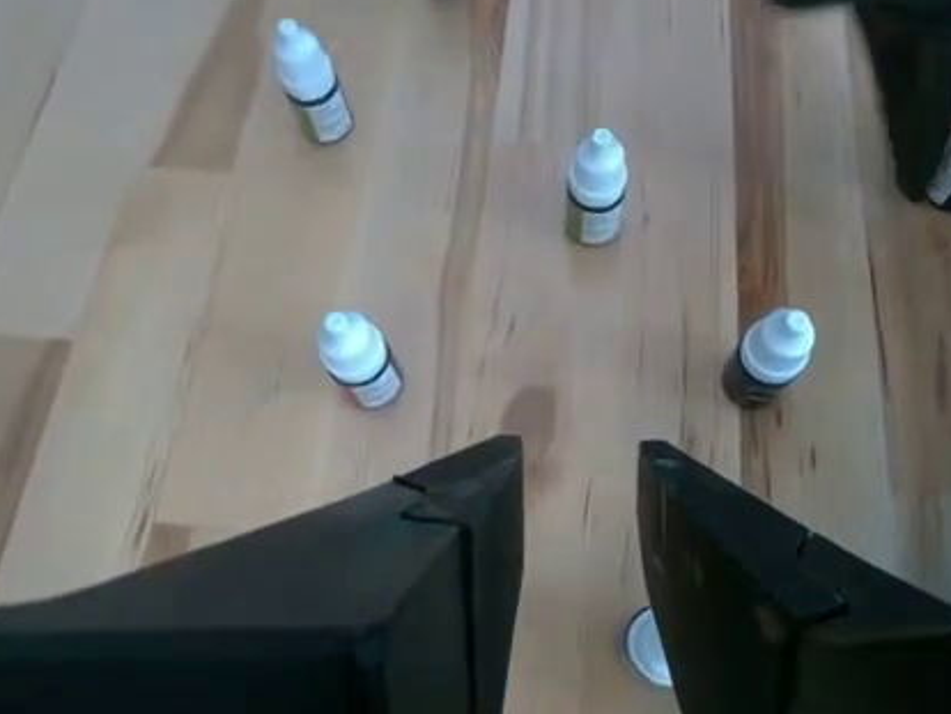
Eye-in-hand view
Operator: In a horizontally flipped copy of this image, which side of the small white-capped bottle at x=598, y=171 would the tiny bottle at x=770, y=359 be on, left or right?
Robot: left
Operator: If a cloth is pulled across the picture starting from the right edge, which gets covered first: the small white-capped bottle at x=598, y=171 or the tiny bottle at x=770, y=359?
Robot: the tiny bottle
